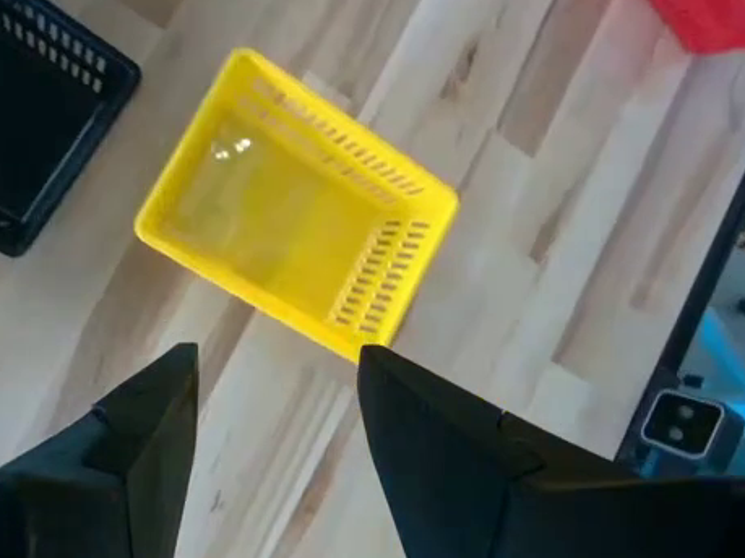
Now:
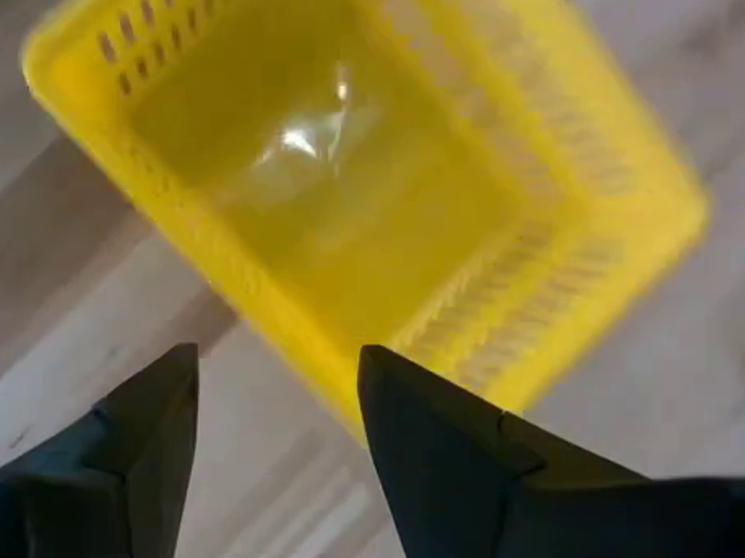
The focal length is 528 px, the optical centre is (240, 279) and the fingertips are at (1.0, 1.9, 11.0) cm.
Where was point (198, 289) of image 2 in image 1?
[227, 305]
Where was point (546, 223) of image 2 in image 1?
[392, 215]
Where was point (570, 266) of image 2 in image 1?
[406, 242]
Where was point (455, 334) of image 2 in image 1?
[362, 294]
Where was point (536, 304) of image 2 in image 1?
[395, 267]
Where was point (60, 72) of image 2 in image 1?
[145, 215]
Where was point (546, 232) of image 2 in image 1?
[393, 223]
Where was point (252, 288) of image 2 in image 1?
[258, 295]
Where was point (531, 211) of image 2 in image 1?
[385, 210]
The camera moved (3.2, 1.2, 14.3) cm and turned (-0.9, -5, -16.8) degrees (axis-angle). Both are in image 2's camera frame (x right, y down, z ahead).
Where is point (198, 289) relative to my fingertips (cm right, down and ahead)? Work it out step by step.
Match in image 1: (227, 305)
Lens distortion: small
With the camera's turn undone = (227, 305) rotated by (0.9, 5, 16.8) degrees = (267, 299)
Shift in x = 267 - 198 = 69 px
Pixels from centre = 267 - 240 = 27 px
Depth = (focal length * move right - pixels from centre * move ahead) / shift = (528 * 3.2 - 27 * 14.3) / 69 = (1689.6 - 386.1) / 69 = 1303.5 / 69 = 18.9 cm
Right of the camera = (x - centre x) * depth / focal length = (198 - 240) * 18.9 / 528 = -1.5 cm
Down from the camera = (y - centre y) * depth / focal length = (289 - 279) * 18.9 / 528 = 0.4 cm
Offset = (right, down, depth) - fingertips = (-1.5, 0.4, 18.9) - (1.0, 1.9, 11.0) = (-2.5, -1.5, 7.9) cm
Is that point where the fingertips would close? no
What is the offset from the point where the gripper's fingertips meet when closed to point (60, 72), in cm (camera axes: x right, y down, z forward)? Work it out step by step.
Match in image 1: (145, 215)
Lens distortion: small
With the camera's turn undone = (145, 215) rotated by (0.9, 5, 16.8) degrees = (215, 189)
Shift in x = 215 - 60 = 155 px
Pixels from centre = 215 - 240 = -25 px
Depth = (focal length * move right - pixels from centre * move ahead) / shift = (528 * 3.2 - (-25) * 14.3) / 155 = (1689.6 - (-357.5)) / 155 = 2047.1 / 155 = 13.2 cm
Right of the camera = (x - centre x) * depth / focal length = (60 - 240) * 13.2 / 528 = -4.5 cm
Down from the camera = (y - centre y) * depth / focal length = (72 - 279) * 13.2 / 528 = -5.2 cm
Offset = (right, down, depth) - fingertips = (-4.5, -5.2, 13.2) - (1.0, 1.9, 11.0) = (-5.5, -7.1, 2.2) cm
Is that point where the fingertips would close? no
